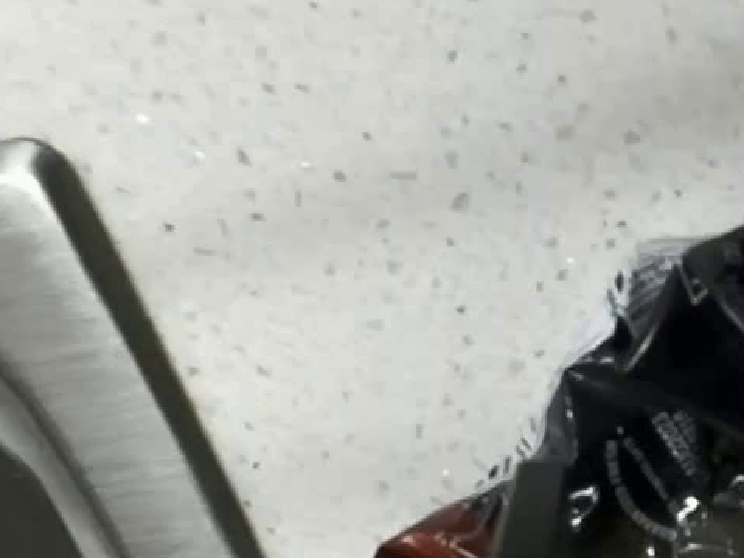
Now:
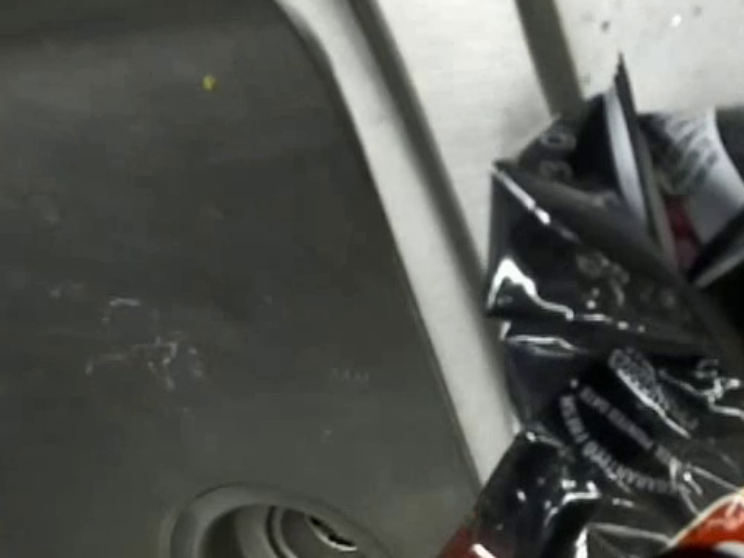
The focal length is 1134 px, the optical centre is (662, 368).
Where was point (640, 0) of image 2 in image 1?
[281, 449]
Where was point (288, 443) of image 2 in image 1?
out of view
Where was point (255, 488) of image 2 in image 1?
out of view
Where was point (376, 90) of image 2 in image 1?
[83, 510]
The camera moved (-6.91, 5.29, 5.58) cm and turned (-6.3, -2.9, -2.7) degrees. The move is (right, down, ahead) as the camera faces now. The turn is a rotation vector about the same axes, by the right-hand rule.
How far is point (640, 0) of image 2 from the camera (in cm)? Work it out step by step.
In image 1: (281, 449)
Lens distortion: small
Without the rotation = (281, 449) rotated by (6.3, 2.9, 2.7) degrees = (344, 307)
Disparity in y = 307 − 0 = 307 px
Pixels from centre = 307 − 368 = -61 px
Depth = (focal length × move down − pixels from centre × move ahead) / disparity = (1134 × 5.29 − (-61) × 5.58) / 307 = (5998.86 − (-340.38)) / 307 = 6339.24 / 307 = 20.6 cm
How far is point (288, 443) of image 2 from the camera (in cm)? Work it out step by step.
In image 1: out of view, so can't triangulate
Depth ≈ 44.9 cm
